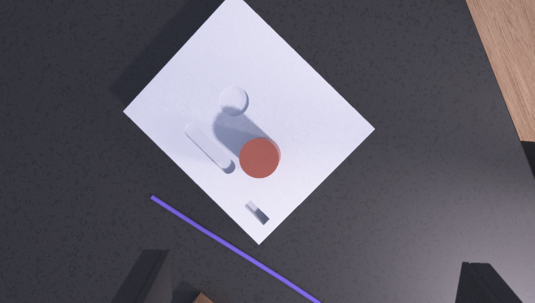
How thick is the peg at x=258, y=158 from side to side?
approx. 0.034 m
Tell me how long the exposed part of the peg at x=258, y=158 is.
approx. 0.038 m
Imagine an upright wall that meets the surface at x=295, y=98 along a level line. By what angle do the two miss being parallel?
approx. 90 degrees
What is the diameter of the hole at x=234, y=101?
approx. 0.028 m
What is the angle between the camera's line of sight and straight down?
approx. 6 degrees
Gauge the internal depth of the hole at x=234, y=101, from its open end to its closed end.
approx. 0.004 m
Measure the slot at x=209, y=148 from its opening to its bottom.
approx. 0.007 m
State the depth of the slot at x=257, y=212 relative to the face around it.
approx. 0.015 m
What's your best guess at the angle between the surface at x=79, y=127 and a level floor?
approx. 0 degrees
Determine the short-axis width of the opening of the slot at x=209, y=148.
approx. 0.014 m
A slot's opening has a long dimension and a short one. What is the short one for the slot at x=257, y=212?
approx. 0.009 m
